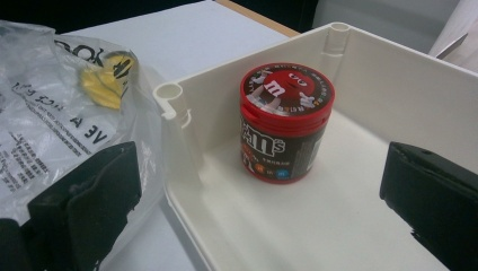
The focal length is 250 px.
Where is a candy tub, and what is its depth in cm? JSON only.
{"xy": [284, 121], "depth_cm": 14.8}
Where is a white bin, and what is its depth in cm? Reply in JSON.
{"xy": [361, 226], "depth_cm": 17.5}
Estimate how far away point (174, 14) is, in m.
0.454
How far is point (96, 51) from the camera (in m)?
0.301
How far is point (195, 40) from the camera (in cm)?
38.0
